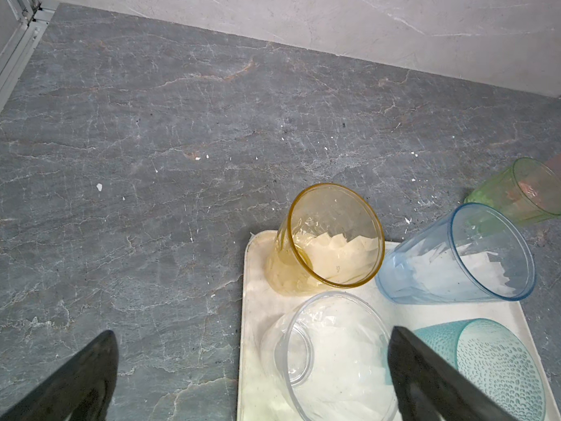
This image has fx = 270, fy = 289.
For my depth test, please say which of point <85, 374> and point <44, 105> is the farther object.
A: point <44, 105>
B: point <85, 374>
A
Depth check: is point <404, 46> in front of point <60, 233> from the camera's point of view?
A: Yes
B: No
B
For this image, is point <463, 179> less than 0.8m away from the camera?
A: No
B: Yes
B
